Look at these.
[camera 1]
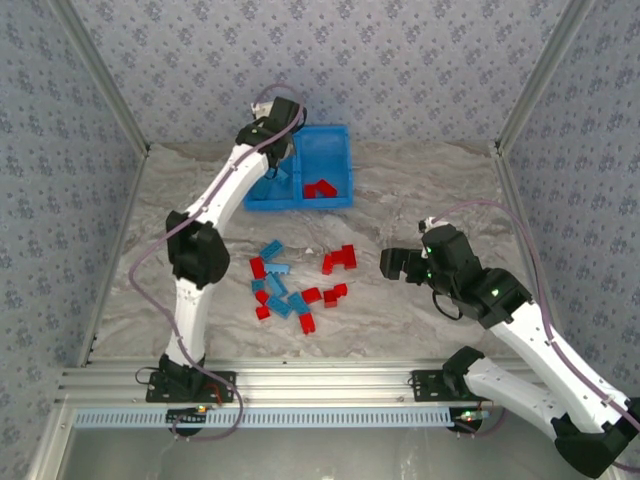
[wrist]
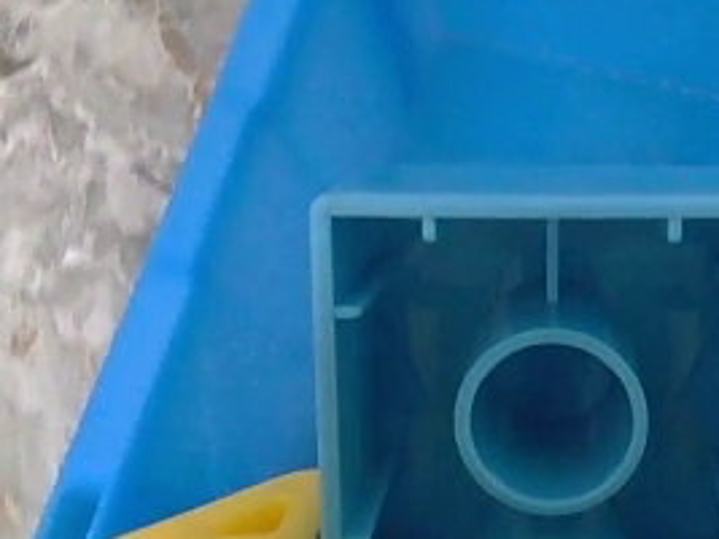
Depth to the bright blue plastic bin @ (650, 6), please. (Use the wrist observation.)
26.8cm

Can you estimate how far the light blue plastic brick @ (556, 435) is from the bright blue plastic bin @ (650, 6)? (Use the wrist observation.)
21.1cm

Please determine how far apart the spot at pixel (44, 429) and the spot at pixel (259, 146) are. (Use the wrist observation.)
14.1cm

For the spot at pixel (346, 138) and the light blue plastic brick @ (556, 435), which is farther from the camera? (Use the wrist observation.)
the spot at pixel (346, 138)

